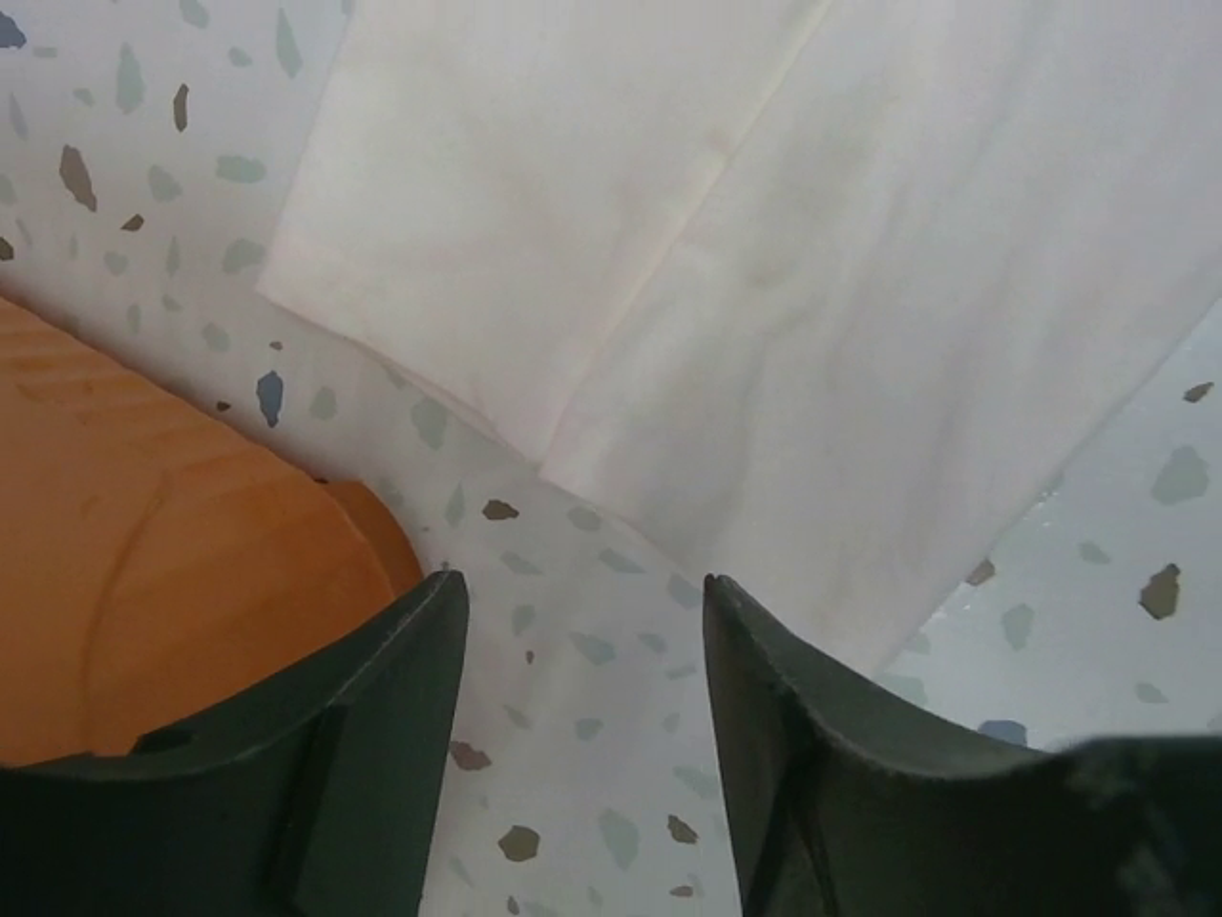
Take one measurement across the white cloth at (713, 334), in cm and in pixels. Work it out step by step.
Actual span ≈ 23.2 cm
Opposite edges: (346, 334), (1182, 334)
Span in pixels = 1182 - 346 = 836 px
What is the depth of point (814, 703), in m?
0.083
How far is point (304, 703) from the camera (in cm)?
8.2
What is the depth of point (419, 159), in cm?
22.0
